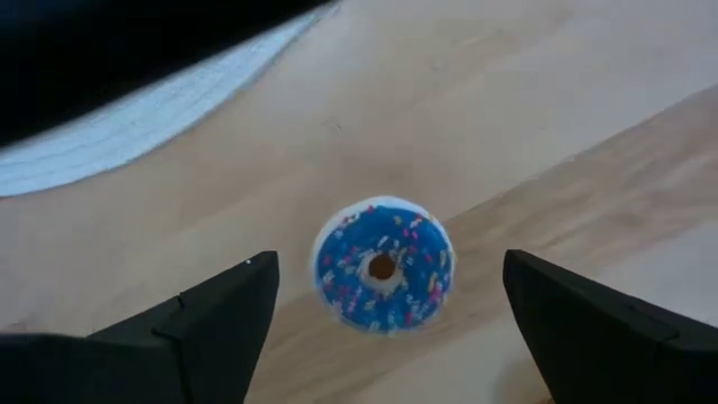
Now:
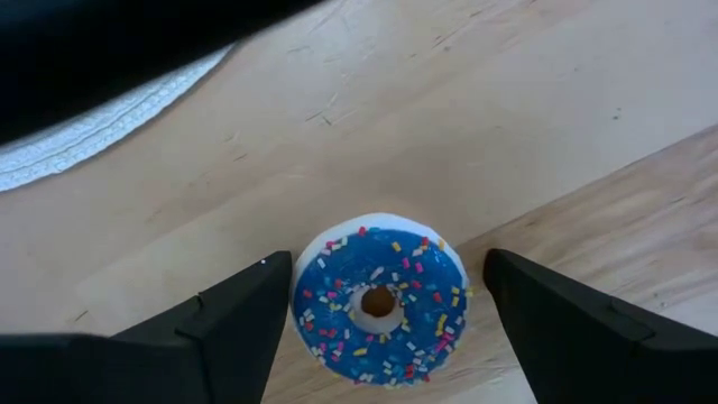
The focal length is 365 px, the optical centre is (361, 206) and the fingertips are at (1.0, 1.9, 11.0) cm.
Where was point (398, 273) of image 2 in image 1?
[399, 240]
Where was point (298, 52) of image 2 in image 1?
[311, 71]
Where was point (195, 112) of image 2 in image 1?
[229, 118]
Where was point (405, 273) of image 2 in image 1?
[404, 240]
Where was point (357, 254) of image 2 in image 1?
[367, 226]
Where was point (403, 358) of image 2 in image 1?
[403, 307]
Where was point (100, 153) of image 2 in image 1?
[144, 153]
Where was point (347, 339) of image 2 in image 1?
[360, 293]
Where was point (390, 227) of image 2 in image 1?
[393, 206]
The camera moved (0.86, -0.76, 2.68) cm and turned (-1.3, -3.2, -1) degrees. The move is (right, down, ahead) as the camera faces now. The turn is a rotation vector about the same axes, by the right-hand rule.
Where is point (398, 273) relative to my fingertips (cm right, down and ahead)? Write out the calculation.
Same point in image 1: (399, 240)
Lens distortion: small
With the camera's turn undone = (399, 240) rotated by (1.3, 3.2, 1) degrees = (419, 233)
Disparity in y = 233 - 273 = -40 px
Pixels from centre = 233 - 206 = 27 px
Depth = (focal length × move down - pixels from centre × move ahead) / disparity = (365 × (-0.76) - 27 × 2.68) / (-40) = (-277.4 - 72.36) / (-40) = -349.76 / (-40) = 8.7 cm
Right of the camera = (x - centre x) × depth / focal length = (398 - 361) × 8.7 / 365 = 0.9 cm
Down from the camera = (y - centre y) × depth / focal length = (273 - 206) × 8.7 / 365 = 1.6 cm
From the fingertips = (right, down, depth) - fingertips = (0.9, 1.6, 8.7) - (1.0, 1.9, 11.0) = (-0.1, -0.3, -2.3) cm
Would closing now pinch that exact spot? maybe
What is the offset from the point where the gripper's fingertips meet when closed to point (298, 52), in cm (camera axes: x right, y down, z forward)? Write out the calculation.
Same point in image 1: (311, 71)
Lens distortion: small
With the camera's turn undone = (311, 71) rotated by (1.3, 3.2, 1) degrees = (334, 62)
Disparity in x = 334 - 298 = 36 px
Pixels from centre = 334 - 361 = -27 px
Depth = (focal length × move right - pixels from centre × move ahead) / disparity = (365 × 0.86 - (-27) × 2.68) / 36 = (313.9 - (-72.36)) / 36 = 386.26 / 36 = 10.7 cm
Right of the camera = (x - centre x) × depth / focal length = (298 - 361) × 10.7 / 365 = -1.8 cm
Down from the camera = (y - centre y) × depth / focal length = (52 - 206) × 10.7 / 365 = -4.5 cm
From the fingertips = (right, down, depth) - fingertips = (-1.8, -4.5, 10.7) - (1.0, 1.9, 11.0) = (-2.8, -6.4, -0.3) cm
Would closing now pinch that exact spot? no
